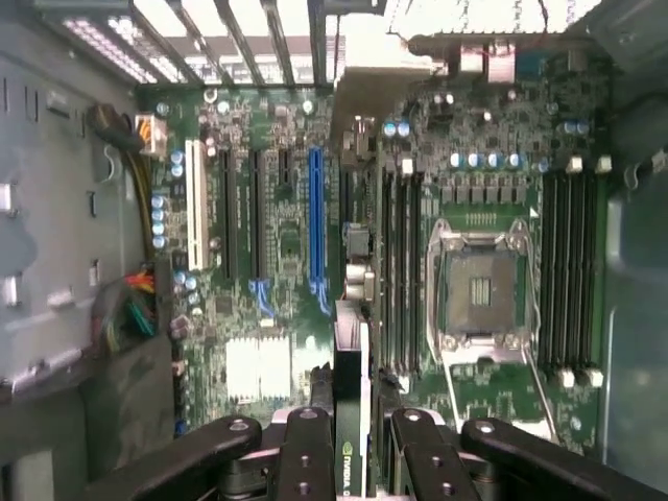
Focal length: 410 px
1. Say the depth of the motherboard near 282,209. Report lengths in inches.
around 11.3 in
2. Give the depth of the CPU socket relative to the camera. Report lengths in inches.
around 11.5 in
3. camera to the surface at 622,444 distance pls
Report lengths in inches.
around 11.0 in
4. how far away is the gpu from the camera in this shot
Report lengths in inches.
around 5.2 in
